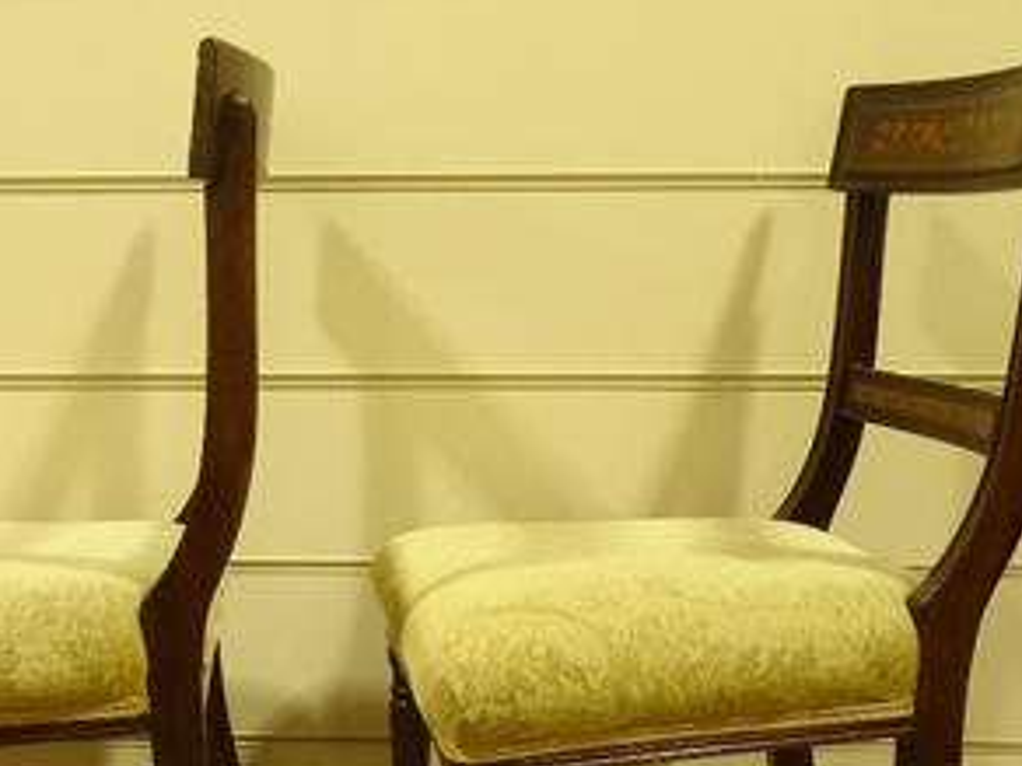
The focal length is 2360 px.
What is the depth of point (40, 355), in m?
2.228
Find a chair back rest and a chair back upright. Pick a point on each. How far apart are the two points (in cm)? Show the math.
Chair back rest: pixel (225, 334), depth: about 178.2 cm
Chair back upright: pixel (960, 414), depth: about 189.1 cm
Gap across the image: about 58.4 cm
Depth gap = 189.1 - 178.2 = 10.9 cm
Straight-line distance = sqrt(gap across the image^2 + depth gap^2) = sqrt(58.4^2 + 10.9^2) = 59.4 cm
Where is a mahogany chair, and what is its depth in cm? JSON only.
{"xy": [764, 592], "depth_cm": 181.5}
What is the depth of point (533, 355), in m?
2.220
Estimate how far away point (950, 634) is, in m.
1.834
